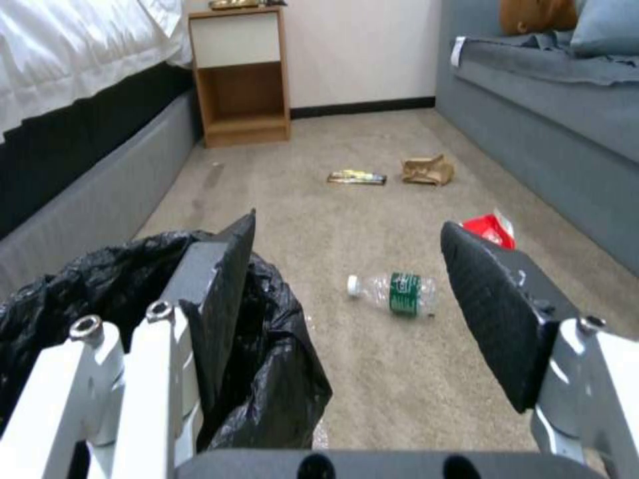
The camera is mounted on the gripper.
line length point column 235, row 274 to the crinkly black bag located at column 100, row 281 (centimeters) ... 29
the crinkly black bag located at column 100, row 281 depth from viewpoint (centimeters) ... 33
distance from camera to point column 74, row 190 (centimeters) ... 74
